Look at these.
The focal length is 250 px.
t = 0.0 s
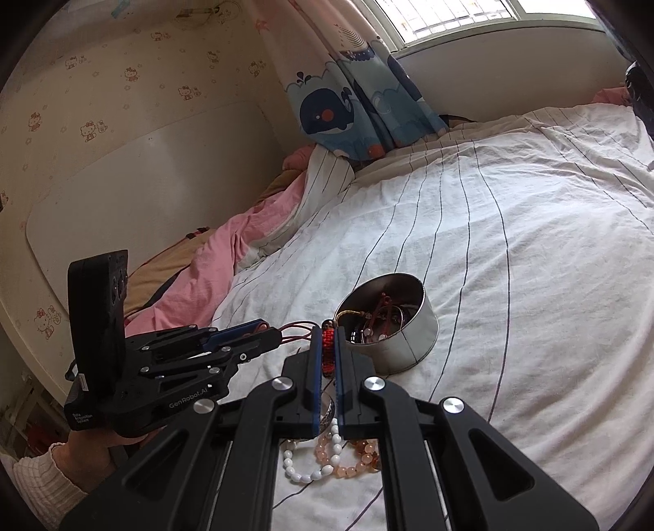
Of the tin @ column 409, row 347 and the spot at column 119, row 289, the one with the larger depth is the tin @ column 409, row 347.
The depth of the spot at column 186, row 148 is eighty-eight centimetres.
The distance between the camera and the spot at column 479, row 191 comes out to forty-two centimetres.
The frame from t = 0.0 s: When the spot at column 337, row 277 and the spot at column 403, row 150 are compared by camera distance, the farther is the spot at column 403, row 150.
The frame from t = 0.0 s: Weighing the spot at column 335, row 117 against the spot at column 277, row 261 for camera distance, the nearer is the spot at column 277, row 261.
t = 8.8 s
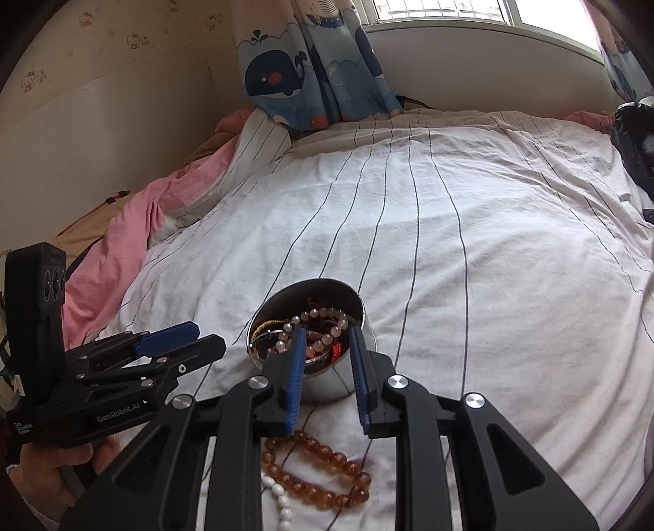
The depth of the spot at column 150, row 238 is forty-seven centimetres.
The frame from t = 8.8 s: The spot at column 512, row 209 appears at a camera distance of twenty-nine centimetres.
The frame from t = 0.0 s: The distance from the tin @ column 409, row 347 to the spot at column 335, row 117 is ninety-nine centimetres.
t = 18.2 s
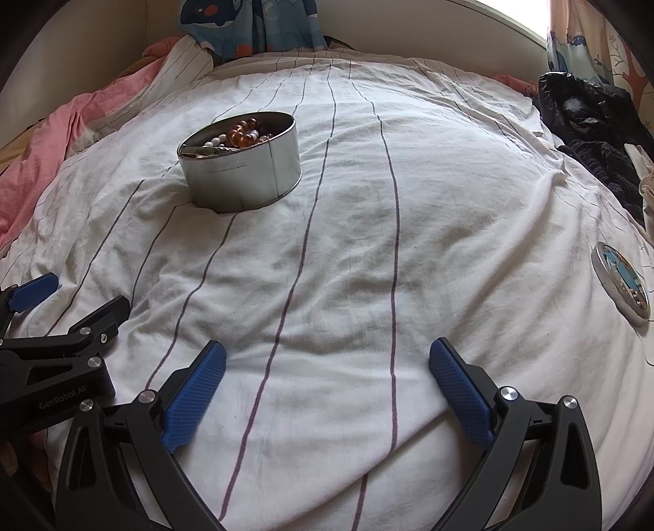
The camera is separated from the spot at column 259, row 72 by fifty-four centimetres.
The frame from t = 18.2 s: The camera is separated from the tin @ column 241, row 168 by fifteen centimetres.
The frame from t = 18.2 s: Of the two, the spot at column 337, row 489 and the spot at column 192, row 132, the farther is the spot at column 192, row 132.
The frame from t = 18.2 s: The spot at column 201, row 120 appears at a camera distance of twenty-seven centimetres.
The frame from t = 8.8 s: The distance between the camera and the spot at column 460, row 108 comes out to sixty-nine centimetres.
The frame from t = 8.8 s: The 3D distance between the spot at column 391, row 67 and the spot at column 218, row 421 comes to one hundred five centimetres.
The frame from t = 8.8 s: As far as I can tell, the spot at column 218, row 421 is six centimetres from the camera.
